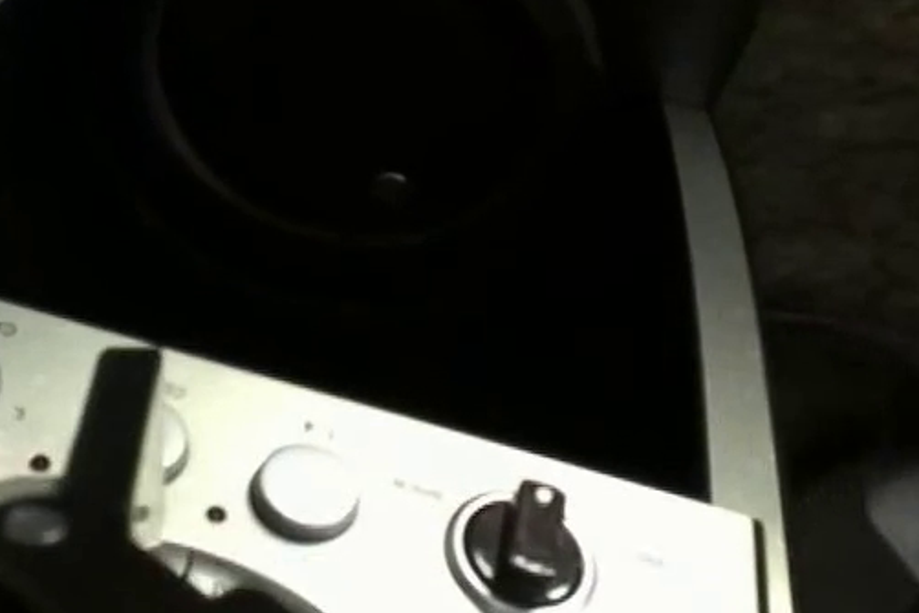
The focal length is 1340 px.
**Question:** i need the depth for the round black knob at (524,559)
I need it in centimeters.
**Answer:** 16.7cm

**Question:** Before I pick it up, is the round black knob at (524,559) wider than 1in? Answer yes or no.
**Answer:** no

